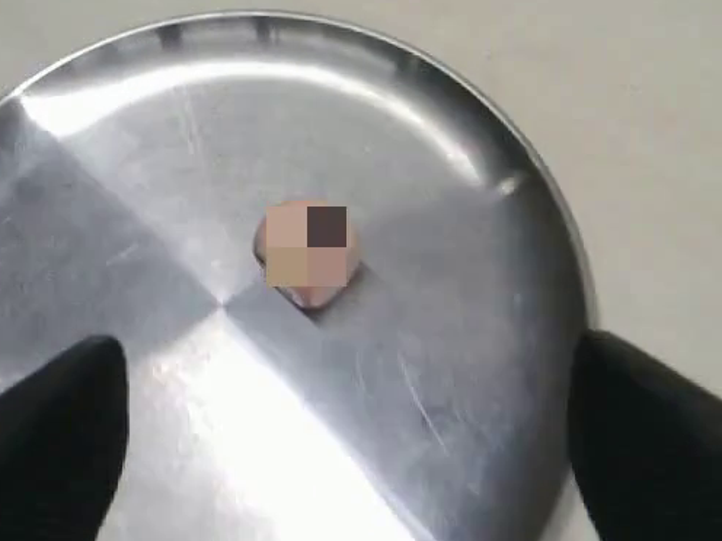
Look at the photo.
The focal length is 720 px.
distance from camera to the spot at pixel 304,381: 25.5cm
distance from camera to the spot at pixel 109,207: 28.3cm
distance from camera to the spot at pixel 417,18: 32.9cm
distance from camera to the spot at pixel 502,259: 26.8cm
distance from camera to the spot at pixel 574,9: 32.7cm
distance from camera to the spot at pixel 208,69: 30.8cm
